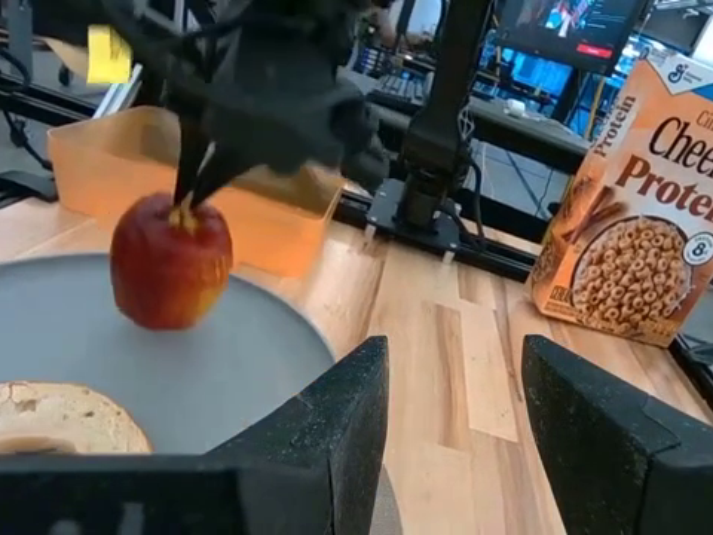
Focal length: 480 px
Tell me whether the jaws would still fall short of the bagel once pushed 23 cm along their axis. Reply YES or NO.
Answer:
NO.
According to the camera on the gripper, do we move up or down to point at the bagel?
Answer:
Down.
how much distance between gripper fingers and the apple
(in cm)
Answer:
23.8 cm.
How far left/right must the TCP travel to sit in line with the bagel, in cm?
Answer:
Left by 20.1 cm.
